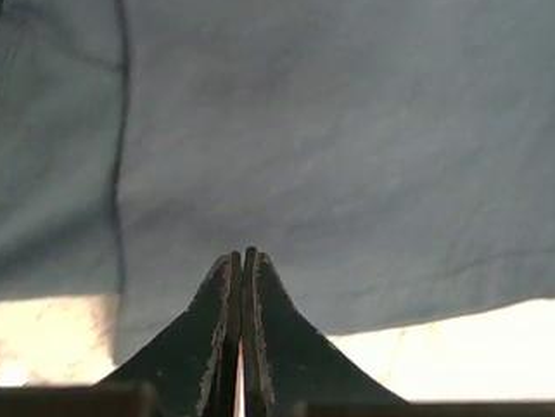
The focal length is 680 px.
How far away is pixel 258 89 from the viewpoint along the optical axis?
20.2 cm

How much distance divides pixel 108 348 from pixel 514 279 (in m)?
0.181

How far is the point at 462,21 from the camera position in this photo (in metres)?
0.225

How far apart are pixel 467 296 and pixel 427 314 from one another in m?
0.021

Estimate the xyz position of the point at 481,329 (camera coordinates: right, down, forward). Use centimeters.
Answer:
(9.2, 5.4, 31.1)

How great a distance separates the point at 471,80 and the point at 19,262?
0.529 ft

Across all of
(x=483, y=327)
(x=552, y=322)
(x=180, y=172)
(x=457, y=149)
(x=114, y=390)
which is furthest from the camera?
(x=552, y=322)

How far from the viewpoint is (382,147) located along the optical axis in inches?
9.25

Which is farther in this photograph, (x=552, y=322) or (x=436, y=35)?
(x=552, y=322)

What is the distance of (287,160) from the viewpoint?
219 millimetres

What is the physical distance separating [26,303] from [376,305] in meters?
0.134

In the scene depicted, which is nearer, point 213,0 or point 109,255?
point 213,0

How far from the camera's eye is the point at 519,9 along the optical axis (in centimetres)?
23.4

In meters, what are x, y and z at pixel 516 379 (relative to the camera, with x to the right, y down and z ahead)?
(0.119, 0.085, 0.344)

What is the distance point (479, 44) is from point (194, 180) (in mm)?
109

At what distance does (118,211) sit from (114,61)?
0.047 meters

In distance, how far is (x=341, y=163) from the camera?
0.230 metres

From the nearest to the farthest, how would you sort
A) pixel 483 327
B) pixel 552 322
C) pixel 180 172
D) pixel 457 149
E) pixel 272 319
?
pixel 272 319 → pixel 180 172 → pixel 457 149 → pixel 483 327 → pixel 552 322

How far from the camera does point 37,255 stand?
0.640 ft

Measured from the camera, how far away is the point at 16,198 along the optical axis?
183 millimetres

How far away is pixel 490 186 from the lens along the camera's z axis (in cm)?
26.8

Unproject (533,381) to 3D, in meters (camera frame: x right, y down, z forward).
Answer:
(0.130, 0.088, 0.352)

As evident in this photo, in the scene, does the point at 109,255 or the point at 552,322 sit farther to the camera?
the point at 552,322
